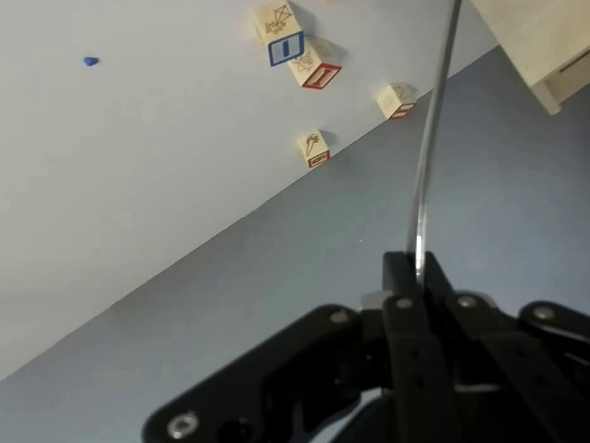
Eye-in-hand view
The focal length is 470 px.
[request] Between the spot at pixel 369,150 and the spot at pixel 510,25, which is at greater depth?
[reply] spot at pixel 369,150
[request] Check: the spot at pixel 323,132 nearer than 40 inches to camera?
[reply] Yep.
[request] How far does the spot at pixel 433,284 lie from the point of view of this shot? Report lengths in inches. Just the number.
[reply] 5.5
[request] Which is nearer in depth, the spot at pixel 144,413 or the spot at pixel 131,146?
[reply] spot at pixel 131,146
